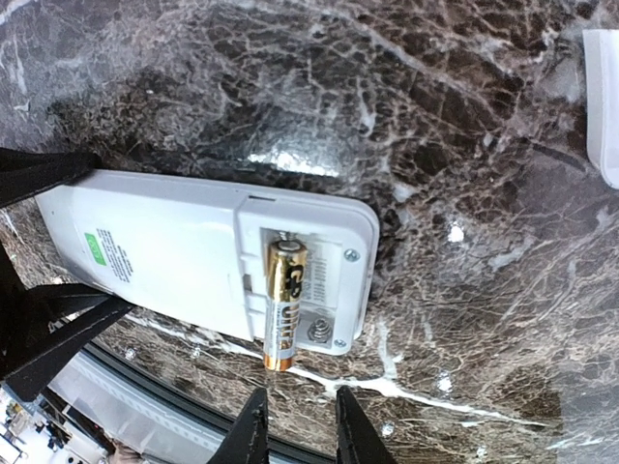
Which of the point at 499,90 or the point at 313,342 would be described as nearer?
the point at 499,90

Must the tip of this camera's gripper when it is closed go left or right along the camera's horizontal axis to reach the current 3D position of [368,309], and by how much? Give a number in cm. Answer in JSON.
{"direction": "right", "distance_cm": 2.3}

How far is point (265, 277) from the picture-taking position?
0.305 ft

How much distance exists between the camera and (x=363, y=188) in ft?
0.28

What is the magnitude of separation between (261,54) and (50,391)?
83.3 centimetres

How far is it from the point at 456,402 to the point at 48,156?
201mm

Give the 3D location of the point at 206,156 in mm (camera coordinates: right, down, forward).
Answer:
(-28, -23, 95)

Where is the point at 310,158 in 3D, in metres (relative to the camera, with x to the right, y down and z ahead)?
(0.003, -0.020, 0.086)

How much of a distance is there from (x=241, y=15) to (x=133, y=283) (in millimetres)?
98

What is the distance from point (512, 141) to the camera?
2.61 inches

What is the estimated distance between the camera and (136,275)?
109 millimetres

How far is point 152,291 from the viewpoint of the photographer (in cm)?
11.2

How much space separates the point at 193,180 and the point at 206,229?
16mm

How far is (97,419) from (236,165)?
0.65 meters

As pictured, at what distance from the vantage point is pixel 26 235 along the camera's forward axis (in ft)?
0.55

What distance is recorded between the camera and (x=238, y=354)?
0.497ft

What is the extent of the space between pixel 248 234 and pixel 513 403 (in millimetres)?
141

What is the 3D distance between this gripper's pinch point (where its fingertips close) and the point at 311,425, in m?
0.10

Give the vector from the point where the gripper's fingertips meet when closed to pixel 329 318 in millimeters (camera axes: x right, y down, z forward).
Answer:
(9, -25, 6)

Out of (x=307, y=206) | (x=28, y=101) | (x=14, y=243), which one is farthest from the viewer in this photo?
(x=14, y=243)

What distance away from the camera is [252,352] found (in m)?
0.15

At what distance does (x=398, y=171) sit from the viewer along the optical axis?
0.08m

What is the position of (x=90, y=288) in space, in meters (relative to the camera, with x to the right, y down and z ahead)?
(-0.102, 0.027, 0.137)

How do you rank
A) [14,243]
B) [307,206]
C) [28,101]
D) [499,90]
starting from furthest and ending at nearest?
1. [14,243]
2. [28,101]
3. [307,206]
4. [499,90]

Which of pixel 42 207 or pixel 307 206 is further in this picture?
pixel 42 207

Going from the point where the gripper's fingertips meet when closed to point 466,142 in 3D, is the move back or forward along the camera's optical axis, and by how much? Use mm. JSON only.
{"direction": "back", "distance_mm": 23}

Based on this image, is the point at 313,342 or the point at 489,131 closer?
the point at 489,131
